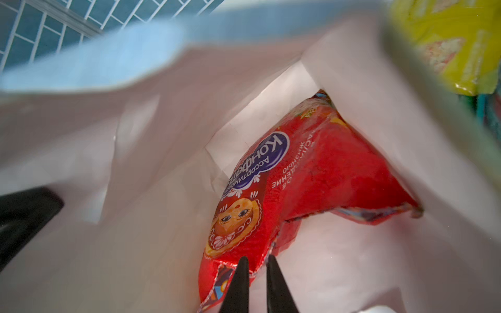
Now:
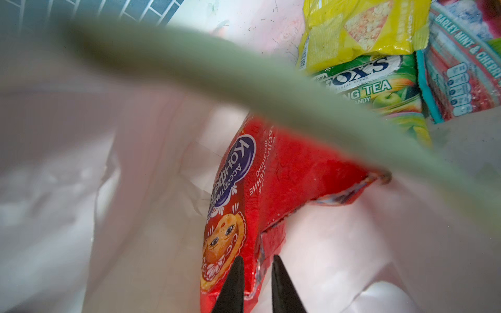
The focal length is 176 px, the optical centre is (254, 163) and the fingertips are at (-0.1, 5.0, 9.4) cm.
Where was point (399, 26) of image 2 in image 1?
[466, 66]
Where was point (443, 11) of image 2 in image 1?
out of view
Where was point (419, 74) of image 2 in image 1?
[477, 118]
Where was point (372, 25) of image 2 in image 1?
[436, 59]
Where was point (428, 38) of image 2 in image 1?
[496, 85]
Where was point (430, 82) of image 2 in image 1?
[487, 127]
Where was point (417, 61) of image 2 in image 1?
[476, 104]
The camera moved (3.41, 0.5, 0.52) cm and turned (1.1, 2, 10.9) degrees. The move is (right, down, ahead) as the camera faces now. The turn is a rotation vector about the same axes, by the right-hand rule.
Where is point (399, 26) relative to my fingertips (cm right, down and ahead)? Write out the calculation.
In image 1: (466, 66)
Lens distortion: small
Corrected for the turn = (466, 66) rotated by (-1.1, -2, -10.9) degrees = (429, 38)
Shift in x = 429 - 399 = 30 px
Pixels from centre = 429 - 254 = 175 px
Depth = (focal length * move right - pixels from centre * move ahead) / shift = (176 * 3.41 - 175 * 0.52) / 30 = (600.16 - 91) / 30 = 509.16 / 30 = 17.0 cm
Right of the camera: about 13.9 cm
Down from the camera: about -12.5 cm
From the fingertips = (right, down, depth) - fingertips = (13.9, -12.5, 17.0) - (-0.1, 5.0, 9.4) = (14.0, -17.5, 7.6) cm
Between the fingers? no
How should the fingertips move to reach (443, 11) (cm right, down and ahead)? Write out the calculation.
In image 1: out of view, so can't triangulate
Depth: about 15.6 cm
Right of the camera: about 16.7 cm
Down from the camera: about -12.7 cm
From the fingertips = (right, down, depth) - fingertips = (16.7, -12.7, 15.6) - (-0.1, 5.0, 9.4) = (16.8, -17.7, 6.2) cm
Between the fingers? no
